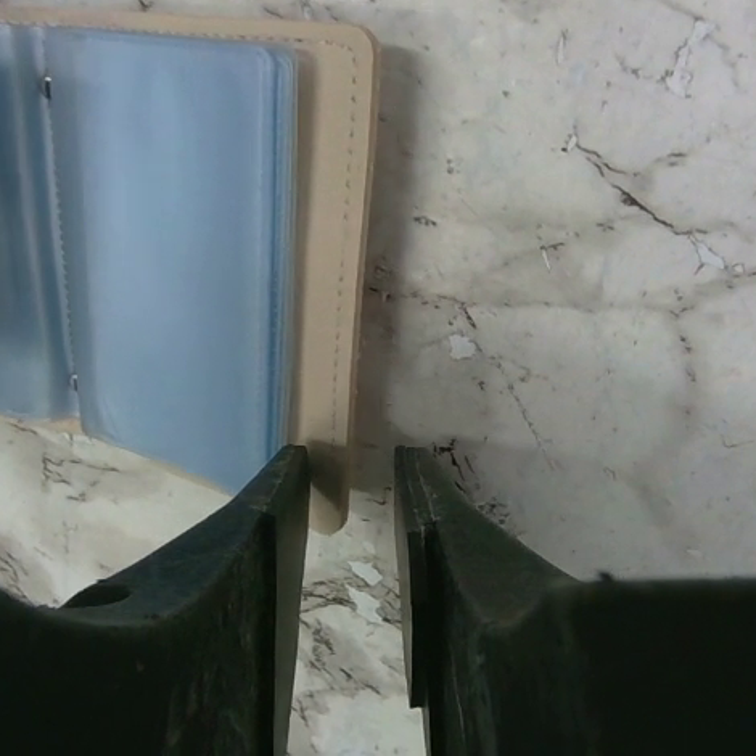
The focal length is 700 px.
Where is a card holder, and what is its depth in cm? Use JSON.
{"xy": [111, 135], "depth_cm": 14.4}
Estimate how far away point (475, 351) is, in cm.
14.7
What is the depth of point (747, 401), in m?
0.133
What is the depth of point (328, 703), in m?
0.201
